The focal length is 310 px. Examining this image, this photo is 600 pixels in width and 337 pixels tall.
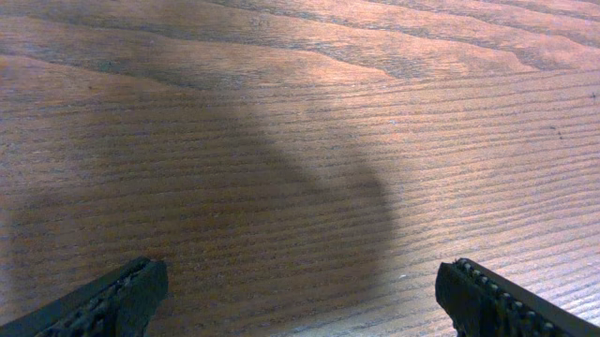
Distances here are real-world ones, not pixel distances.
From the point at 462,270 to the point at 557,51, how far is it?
155 millimetres

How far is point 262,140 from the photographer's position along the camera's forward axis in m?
0.115

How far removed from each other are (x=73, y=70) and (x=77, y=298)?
7.7 cm

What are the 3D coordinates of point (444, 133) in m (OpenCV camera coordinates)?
(0.065, -0.016, 0.138)

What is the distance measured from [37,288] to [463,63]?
0.190 meters

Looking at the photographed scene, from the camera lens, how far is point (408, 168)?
0.426 ft

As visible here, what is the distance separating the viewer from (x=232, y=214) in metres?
0.108

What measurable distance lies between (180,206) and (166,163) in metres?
0.016

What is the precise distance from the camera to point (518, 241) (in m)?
0.139

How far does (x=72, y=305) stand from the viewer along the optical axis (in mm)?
65

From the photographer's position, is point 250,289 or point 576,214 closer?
point 250,289

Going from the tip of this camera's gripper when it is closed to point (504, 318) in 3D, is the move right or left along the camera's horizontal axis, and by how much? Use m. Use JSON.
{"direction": "right", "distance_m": 0.049}

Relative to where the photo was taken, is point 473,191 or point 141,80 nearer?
point 141,80

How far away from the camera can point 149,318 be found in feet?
0.313

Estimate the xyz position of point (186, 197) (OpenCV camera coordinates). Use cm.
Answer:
(-4.0, 1.0, 10.5)

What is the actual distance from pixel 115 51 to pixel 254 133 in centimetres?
5.6

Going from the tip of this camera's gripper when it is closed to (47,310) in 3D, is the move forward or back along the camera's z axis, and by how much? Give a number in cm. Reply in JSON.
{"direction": "back", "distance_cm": 3.3}

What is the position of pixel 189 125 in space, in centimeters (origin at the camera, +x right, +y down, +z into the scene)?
(-4.0, -1.6, 10.9)

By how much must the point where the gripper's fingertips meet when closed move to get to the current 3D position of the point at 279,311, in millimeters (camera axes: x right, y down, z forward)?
(-7, 16, 12)

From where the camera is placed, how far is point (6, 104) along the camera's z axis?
0.096 meters

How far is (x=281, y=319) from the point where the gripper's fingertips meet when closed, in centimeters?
2.3

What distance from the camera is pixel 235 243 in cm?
10.7

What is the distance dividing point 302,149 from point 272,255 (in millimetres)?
41

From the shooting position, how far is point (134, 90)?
0.349ft

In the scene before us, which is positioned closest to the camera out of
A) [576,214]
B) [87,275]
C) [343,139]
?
[87,275]

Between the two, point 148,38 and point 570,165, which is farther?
point 570,165

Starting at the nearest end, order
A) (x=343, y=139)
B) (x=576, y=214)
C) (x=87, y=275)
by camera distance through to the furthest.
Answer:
(x=87, y=275) < (x=343, y=139) < (x=576, y=214)
